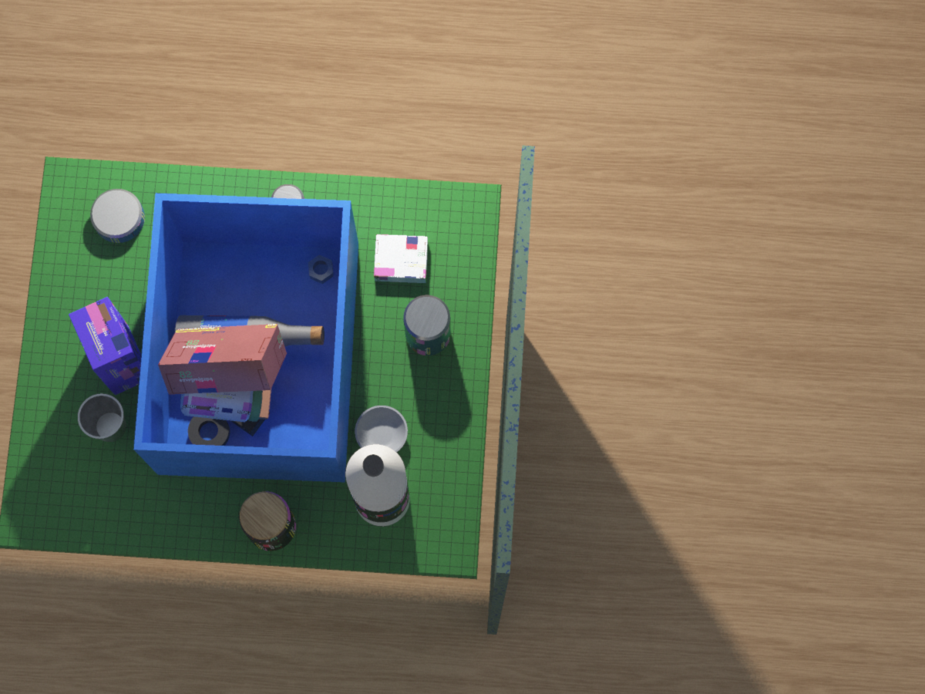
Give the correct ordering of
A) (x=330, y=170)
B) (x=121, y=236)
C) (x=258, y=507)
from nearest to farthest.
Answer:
(x=258, y=507) < (x=121, y=236) < (x=330, y=170)

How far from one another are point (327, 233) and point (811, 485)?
1.403m

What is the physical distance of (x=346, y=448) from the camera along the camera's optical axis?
2.914 meters

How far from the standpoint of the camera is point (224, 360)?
107.12 inches

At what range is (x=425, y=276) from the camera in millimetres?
2964

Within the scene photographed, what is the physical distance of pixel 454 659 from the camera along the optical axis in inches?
147.71

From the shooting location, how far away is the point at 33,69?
4.061 metres

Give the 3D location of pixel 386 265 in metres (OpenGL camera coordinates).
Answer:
(-0.124, 0.133, -2.968)

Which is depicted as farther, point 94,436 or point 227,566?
point 227,566

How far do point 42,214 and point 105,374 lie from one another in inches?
14.16

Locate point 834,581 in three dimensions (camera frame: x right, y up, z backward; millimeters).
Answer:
(775, -489, -3790)

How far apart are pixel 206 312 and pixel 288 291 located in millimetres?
138

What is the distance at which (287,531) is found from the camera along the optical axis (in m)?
2.807

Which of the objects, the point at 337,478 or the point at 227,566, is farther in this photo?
the point at 227,566

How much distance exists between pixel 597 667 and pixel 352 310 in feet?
3.872

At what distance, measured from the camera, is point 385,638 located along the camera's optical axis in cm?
376.2

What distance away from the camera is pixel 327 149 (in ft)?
13.177
